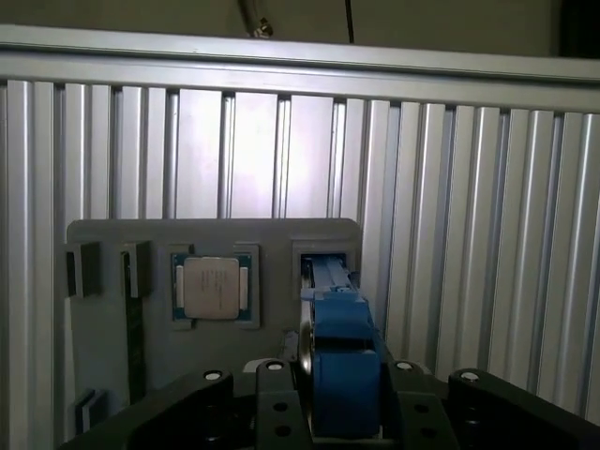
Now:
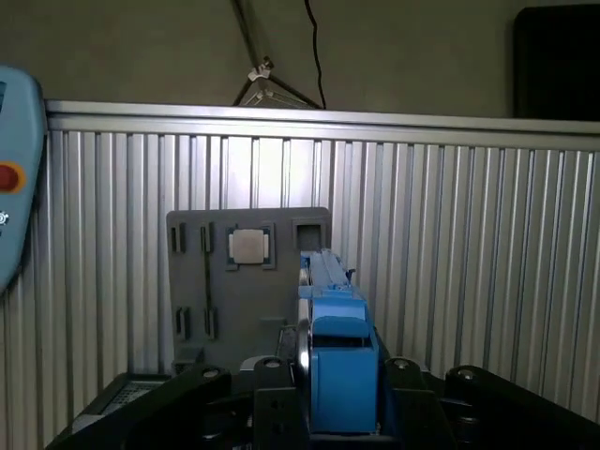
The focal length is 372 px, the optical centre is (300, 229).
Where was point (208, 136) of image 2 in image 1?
[144, 87]
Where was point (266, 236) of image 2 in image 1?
[245, 271]
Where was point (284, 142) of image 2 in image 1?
[281, 100]
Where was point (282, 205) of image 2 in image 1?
[275, 214]
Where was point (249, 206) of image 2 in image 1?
[216, 214]
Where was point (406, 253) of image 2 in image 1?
[489, 301]
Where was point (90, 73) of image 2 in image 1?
hidden
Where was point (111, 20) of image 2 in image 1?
out of view
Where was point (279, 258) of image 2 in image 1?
[268, 310]
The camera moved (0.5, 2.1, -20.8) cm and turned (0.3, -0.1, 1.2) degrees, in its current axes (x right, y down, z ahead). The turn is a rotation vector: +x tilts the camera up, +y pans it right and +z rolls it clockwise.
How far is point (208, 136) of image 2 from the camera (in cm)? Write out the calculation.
In image 1: (144, 87)
Lens distortion: small
With the camera's turn undone = (144, 87) rotated by (-0.3, 0.1, -1.2) degrees = (142, 93)
Parallax in x = 142 − 208 = -66 px
Pixels from centre = 142 − 300 = -158 px
Depth = (focal length × move right − pixels from centre × move ahead) / parallax = (372 × 0.5 − (-158) × (-20.8)) / (-66) = (186 − 3286.4) / (-66) = -3100.4 / (-66) = 47.0 cm
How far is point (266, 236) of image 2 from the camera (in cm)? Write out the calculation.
In image 1: (245, 271)
Lens distortion: small
With the camera's turn undone = (245, 271) rotated by (-0.3, 0.1, -1.2) degrees = (247, 274)
Parallax in y = 274 − 236 = 38 px
Pixels from centre = 274 − 229 = 45 px
Depth = (focal length × move down − pixels from centre × move ahead) / parallax = (372 × 2.1 − 45 × (-20.8)) / 38 = (781.2 − (-936)) / 38 = 1717.2 / 38 = 45.2 cm
